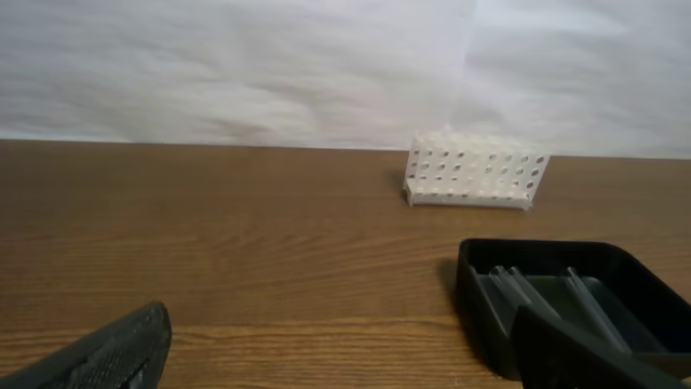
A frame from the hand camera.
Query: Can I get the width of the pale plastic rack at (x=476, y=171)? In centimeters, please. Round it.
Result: 10
